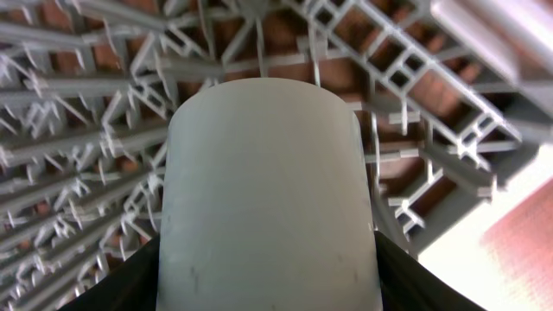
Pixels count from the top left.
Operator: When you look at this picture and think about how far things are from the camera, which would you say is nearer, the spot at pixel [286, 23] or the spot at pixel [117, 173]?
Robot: The spot at pixel [286, 23] is nearer.
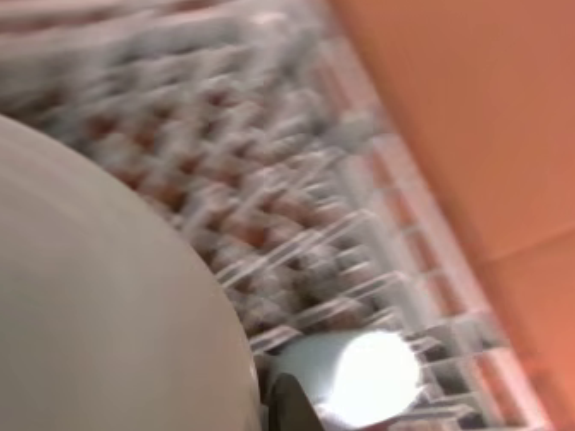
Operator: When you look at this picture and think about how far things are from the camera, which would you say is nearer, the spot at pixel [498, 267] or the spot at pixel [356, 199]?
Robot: The spot at pixel [356, 199] is nearer.
